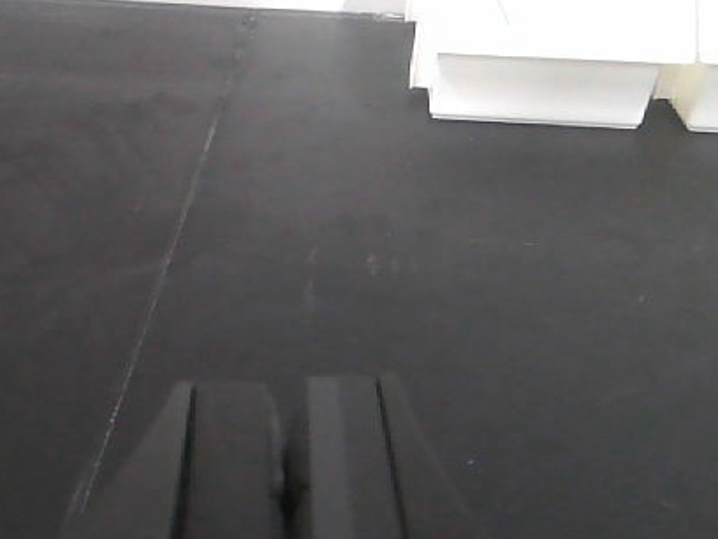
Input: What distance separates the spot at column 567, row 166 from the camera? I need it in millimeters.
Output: 513 millimeters.
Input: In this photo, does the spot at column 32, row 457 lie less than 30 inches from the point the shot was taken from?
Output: Yes.
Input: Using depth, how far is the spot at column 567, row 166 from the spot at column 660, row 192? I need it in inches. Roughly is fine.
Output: 2 inches.
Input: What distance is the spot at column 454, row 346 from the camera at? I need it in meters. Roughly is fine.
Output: 0.37 meters.
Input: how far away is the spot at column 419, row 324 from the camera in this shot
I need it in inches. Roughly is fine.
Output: 15 inches.
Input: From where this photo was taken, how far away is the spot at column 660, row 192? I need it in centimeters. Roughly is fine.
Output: 49 centimeters.
